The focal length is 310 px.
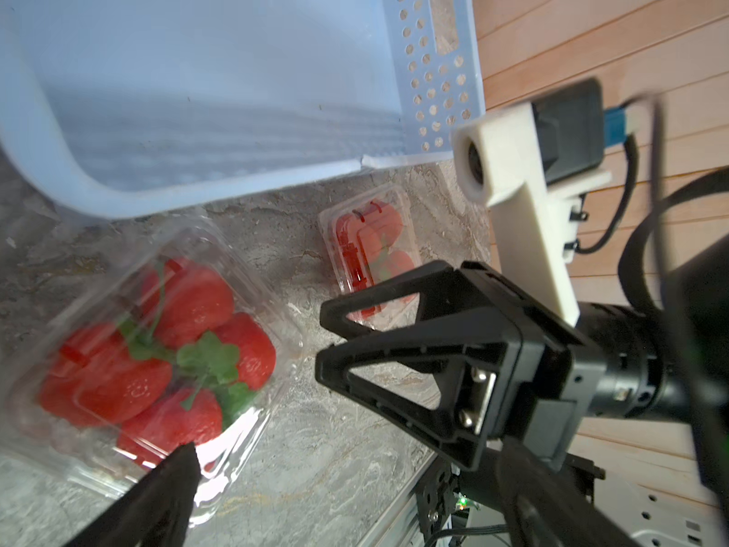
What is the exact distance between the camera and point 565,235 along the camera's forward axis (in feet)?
0.431

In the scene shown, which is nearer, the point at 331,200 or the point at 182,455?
the point at 182,455

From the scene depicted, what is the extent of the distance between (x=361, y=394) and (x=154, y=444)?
8.7 centimetres

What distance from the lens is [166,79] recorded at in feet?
0.521

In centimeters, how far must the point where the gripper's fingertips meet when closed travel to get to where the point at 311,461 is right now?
15.7

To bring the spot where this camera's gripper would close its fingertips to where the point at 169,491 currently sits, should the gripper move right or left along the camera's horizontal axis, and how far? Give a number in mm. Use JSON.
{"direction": "left", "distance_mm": 45}

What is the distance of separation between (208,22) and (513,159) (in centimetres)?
18.7

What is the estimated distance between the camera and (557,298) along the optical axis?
13.5cm

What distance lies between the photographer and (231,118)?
187 millimetres

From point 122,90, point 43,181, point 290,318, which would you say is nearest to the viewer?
point 43,181

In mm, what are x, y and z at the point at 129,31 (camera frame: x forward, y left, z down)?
(146, 116, -112)

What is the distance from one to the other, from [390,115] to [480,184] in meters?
0.228

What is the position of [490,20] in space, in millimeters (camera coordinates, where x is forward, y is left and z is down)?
(600, -234, -444)

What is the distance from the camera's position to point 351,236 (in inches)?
8.54

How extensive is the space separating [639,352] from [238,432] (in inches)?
8.48

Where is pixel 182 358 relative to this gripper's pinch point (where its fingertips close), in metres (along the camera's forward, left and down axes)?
(0.035, 0.074, -0.017)

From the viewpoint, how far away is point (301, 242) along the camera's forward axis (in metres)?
0.226

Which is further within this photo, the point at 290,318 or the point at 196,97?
the point at 290,318

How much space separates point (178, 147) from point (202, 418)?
0.431ft

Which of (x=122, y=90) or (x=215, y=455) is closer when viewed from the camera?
(x=122, y=90)

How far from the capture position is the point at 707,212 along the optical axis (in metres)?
0.475

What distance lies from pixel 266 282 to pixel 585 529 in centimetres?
18.2

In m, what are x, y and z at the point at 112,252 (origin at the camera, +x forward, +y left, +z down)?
(0.137, 0.119, -0.009)

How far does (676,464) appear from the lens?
0.572 meters

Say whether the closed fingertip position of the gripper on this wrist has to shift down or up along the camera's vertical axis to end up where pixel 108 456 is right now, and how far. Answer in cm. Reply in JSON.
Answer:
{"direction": "down", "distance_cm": 2.6}

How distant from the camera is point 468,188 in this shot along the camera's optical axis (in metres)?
0.138

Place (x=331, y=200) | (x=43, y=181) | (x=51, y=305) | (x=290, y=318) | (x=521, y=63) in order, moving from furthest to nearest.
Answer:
1. (x=521, y=63)
2. (x=331, y=200)
3. (x=290, y=318)
4. (x=51, y=305)
5. (x=43, y=181)
